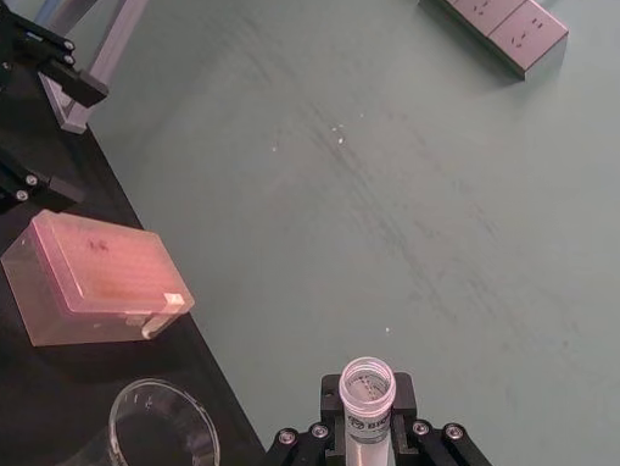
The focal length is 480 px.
the test tube len (inches) = 1.0
